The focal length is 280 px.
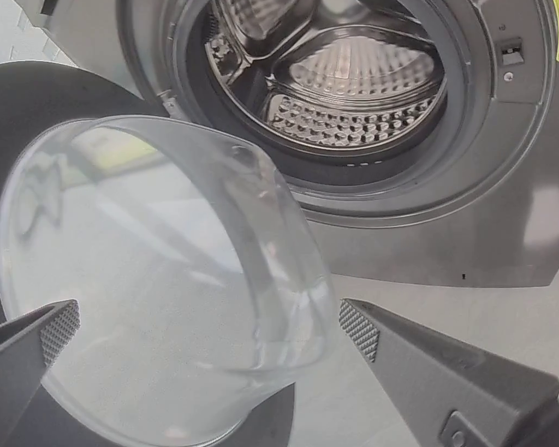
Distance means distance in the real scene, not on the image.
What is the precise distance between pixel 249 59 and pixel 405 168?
44.9 cm

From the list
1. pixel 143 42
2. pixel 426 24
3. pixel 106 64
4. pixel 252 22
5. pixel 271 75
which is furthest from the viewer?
pixel 271 75

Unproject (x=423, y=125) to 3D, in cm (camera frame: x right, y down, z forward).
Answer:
(17.4, -10.6, 31.4)

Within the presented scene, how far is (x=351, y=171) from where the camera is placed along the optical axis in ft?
1.297

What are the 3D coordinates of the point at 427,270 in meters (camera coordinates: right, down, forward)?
(0.260, 0.088, 0.496)

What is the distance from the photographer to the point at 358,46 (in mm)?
466

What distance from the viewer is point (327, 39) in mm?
471

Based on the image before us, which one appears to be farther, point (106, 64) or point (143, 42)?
point (106, 64)

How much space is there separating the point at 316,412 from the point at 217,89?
60.7 cm

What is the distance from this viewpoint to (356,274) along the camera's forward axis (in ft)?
2.082

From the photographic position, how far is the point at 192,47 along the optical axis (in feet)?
0.846

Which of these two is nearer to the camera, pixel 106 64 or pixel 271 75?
pixel 106 64

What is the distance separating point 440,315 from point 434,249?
0.592 feet

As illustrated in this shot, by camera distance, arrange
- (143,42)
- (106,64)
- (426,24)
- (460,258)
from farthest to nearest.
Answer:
1. (460,258)
2. (106,64)
3. (143,42)
4. (426,24)

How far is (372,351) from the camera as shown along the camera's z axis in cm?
9.8

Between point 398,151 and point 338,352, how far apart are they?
0.420 m

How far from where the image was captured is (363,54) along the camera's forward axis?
473mm

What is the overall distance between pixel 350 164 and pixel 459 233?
0.180 m

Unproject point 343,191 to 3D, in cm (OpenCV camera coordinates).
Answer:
(8.6, -4.1, 38.5)

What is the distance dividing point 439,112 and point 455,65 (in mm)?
98

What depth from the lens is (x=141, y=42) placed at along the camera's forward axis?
0.250 m

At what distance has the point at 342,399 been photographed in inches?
20.77
